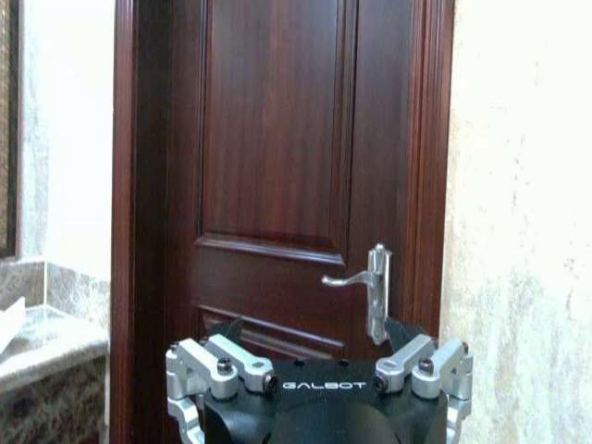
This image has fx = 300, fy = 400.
| distance from camera to the point at [286, 223] | 0.697 m. |
| farther one between the point at [149, 411] and the point at [513, 166] | The point at [149, 411]. |
| the point at [468, 199] distance from lens | 0.440 m. |
| the point at [326, 193] depth | 0.648 m. |
| viewer distance to the point at [469, 205] | 0.440 m. |
